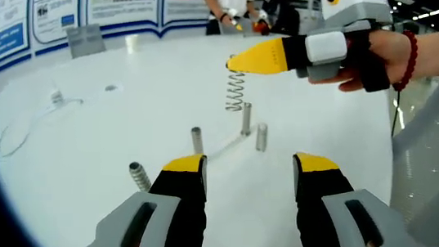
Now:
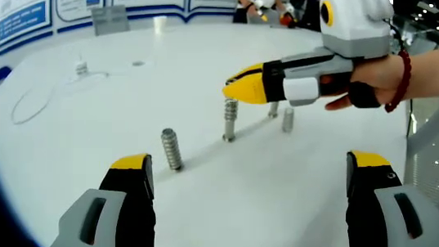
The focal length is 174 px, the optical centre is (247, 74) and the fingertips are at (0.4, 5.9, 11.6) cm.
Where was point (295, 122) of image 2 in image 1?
[269, 138]
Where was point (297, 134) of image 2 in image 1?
[271, 151]
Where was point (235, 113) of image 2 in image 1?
[200, 139]
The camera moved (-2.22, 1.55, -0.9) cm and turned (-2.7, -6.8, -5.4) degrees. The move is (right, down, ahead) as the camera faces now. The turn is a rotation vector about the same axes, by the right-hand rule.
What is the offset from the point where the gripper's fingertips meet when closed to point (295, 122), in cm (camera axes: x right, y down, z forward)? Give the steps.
In image 1: (269, 138)
Lens distortion: too large to triangulate
Depth ≈ 27.3 cm
Right of the camera ≈ 8.0 cm
Down from the camera ≈ 8.0 cm
Offset = (right, down, depth) - fingertips = (8.0, 8.0, 27.3) - (0.4, 5.9, 11.6) = (7.6, 2.1, 15.7) cm
Is that point where the fingertips would close? no
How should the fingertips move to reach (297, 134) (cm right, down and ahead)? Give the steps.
In image 1: (271, 151)
Lens distortion: too large to triangulate
Depth ≈ 24.4 cm
Right of the camera ≈ 7.6 cm
Down from the camera ≈ 9.1 cm
Offset = (right, down, depth) - fingertips = (7.6, 9.1, 24.4) - (0.4, 5.9, 11.6) = (7.2, 3.2, 12.8) cm
Is that point where the fingertips would close? no
